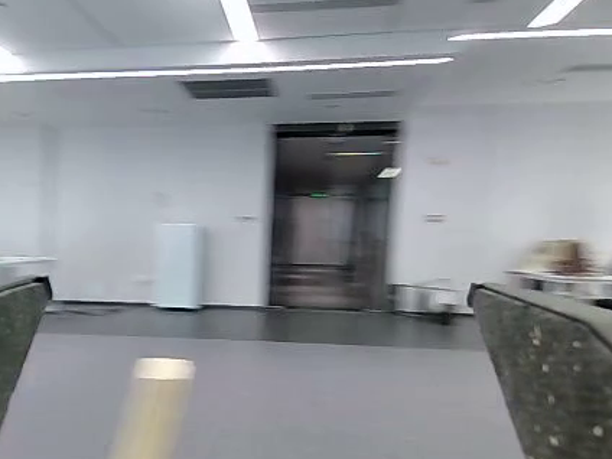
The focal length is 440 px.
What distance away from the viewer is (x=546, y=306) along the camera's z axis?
0.085m

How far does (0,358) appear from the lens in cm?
8.1

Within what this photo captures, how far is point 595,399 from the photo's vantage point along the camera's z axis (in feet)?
0.249

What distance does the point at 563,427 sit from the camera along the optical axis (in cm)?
8.1

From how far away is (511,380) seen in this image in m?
0.093

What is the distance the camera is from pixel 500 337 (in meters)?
0.096

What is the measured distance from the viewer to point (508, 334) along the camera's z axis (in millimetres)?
93

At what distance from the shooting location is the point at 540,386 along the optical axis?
85 millimetres
